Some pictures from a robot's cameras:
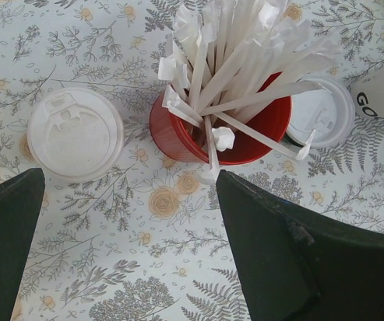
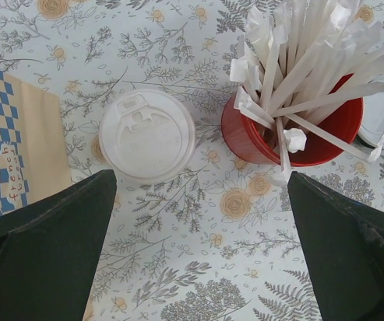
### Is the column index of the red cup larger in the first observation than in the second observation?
no

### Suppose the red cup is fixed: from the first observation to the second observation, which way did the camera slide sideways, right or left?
left

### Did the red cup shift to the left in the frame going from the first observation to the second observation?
no

